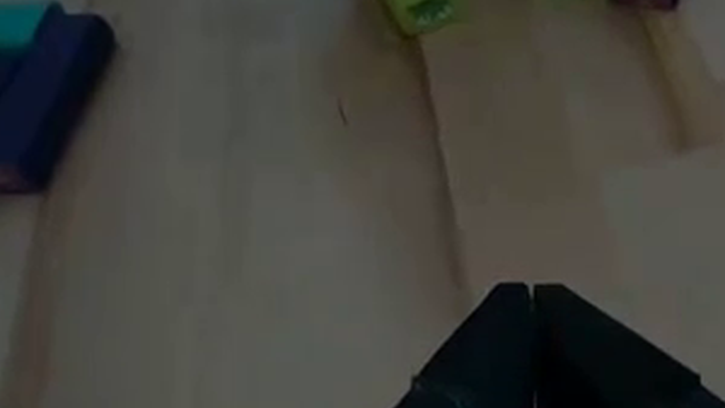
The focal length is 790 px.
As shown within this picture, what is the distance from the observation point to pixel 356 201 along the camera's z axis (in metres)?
0.247

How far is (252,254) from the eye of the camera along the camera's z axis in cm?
24.4

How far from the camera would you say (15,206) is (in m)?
0.279

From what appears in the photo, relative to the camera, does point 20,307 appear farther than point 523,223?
Yes

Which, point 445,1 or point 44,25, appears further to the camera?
point 44,25

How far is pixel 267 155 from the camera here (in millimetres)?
267

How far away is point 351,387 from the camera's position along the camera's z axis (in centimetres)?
21.1

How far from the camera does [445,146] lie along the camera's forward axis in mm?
252

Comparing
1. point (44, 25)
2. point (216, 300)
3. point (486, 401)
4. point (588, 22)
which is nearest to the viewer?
point (486, 401)

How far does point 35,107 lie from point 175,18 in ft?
0.219

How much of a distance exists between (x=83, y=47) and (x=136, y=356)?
13.0cm

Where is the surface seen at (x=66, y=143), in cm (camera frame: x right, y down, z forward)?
(-10.4, -2.2, 29.2)

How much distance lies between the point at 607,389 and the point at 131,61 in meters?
0.275

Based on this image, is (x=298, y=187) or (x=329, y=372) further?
(x=298, y=187)

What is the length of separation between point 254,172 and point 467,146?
7.1 centimetres

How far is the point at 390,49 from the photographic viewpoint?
284mm

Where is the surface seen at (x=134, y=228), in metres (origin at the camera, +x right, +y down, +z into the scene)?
(-0.072, 0.008, 0.261)

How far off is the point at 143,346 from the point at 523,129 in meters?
0.132

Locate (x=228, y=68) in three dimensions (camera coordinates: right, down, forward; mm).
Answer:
(-49, -50, 298)

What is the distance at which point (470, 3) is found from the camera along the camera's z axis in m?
0.289

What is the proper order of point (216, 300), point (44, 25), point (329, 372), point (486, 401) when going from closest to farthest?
1. point (486, 401)
2. point (329, 372)
3. point (216, 300)
4. point (44, 25)

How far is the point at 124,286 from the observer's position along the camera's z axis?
0.248 m

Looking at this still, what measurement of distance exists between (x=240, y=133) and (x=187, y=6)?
0.263ft
